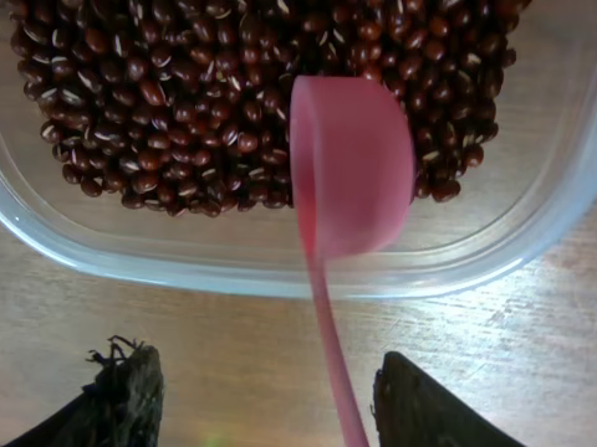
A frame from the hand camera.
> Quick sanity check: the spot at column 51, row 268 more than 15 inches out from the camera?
Nope.
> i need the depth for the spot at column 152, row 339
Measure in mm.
233 millimetres.
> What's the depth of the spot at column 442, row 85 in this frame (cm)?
11 centimetres.
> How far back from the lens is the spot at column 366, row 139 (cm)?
10 centimetres.
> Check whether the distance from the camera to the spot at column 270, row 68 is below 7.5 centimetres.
Nope.
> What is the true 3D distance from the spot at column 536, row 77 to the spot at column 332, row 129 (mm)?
95 millimetres.
